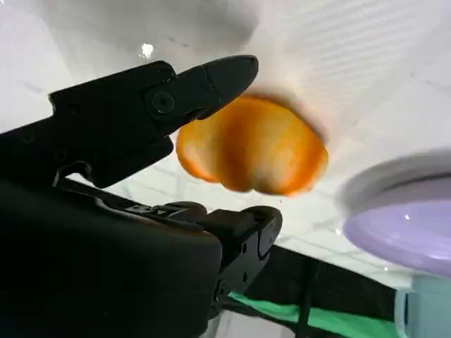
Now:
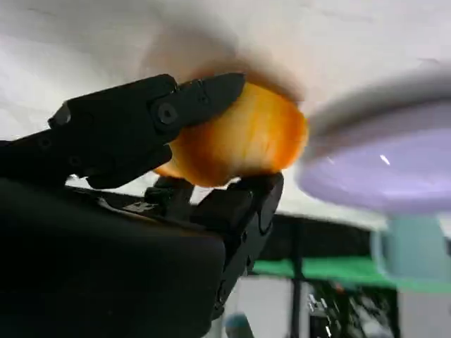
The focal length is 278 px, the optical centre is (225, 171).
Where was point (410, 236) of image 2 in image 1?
[437, 304]
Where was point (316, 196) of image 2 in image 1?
[356, 243]
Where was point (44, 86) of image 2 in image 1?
hidden
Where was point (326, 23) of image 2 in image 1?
[426, 94]
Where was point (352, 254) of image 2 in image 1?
[362, 312]
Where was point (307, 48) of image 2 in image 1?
[400, 111]
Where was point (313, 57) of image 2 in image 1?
[402, 119]
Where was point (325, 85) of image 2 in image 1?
[402, 144]
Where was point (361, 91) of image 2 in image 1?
[434, 155]
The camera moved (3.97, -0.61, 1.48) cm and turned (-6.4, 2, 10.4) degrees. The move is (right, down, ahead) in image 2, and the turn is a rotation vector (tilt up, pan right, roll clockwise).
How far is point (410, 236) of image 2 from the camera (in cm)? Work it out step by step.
Match in image 1: (437, 304)
Lens distortion: small
With the camera's turn undone = (437, 304) rotated by (6.4, -2, -10.4) degrees = (431, 229)
Parallax in x = 431 - 410 = 21 px
Pixels from centre = 431 - 225 = 206 px
Depth = (focal length * move right - pixels from centre * move ahead) / parallax = (278 * 3.97 - 206 * 1.48) / 21 = (1103.66 - 304.88) / 21 = 798.78 / 21 = 38.0 cm
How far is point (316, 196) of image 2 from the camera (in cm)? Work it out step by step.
Match in image 1: (356, 243)
Lens distortion: small
With the camera's turn undone = (356, 243) rotated by (6.4, -2, -10.4) degrees = (350, 187)
Parallax in x = 350 - 316 = 34 px
Pixels from centre = 350 - 225 = 125 px
Depth = (focal length * move right - pixels from centre * move ahead) / parallax = (278 * 3.97 - 125 * 1.48) / 34 = (1103.66 - 185) / 34 = 918.66 / 34 = 27.0 cm
